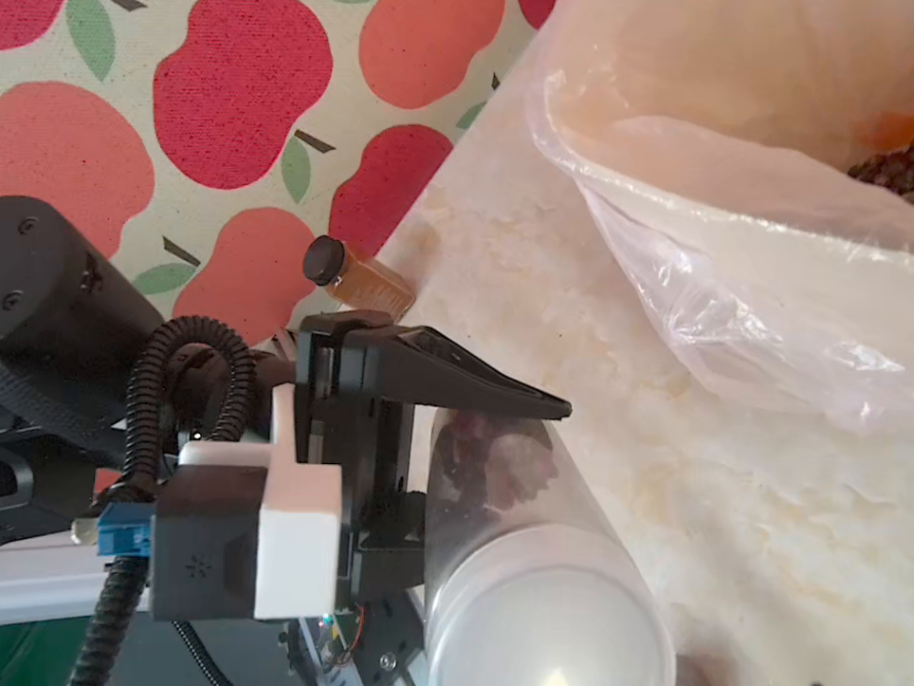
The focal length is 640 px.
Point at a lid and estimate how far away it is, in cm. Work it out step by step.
Location: (549, 648)
Opposite edges: (429, 660), (674, 660)
Apparent size = 674 - 429 = 245 px
Physical size ≈ 5.2 cm
Depth = focal length * physical size / apparent size = 640 * 5.2 / 245 = 13.6 cm
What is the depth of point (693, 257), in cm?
21.2
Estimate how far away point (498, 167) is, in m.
0.645
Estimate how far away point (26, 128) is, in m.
0.532
